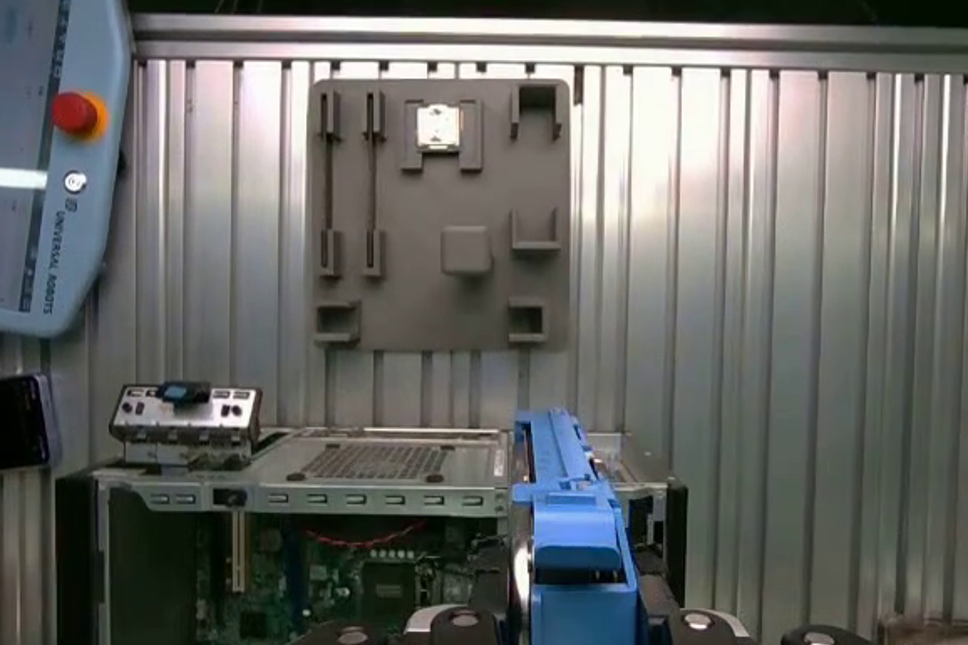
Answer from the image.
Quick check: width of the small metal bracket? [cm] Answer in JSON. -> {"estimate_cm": 3.4}
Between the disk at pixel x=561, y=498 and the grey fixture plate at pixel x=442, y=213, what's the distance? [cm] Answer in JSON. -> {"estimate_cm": 40.3}
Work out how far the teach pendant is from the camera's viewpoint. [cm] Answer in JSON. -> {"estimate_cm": 50.9}
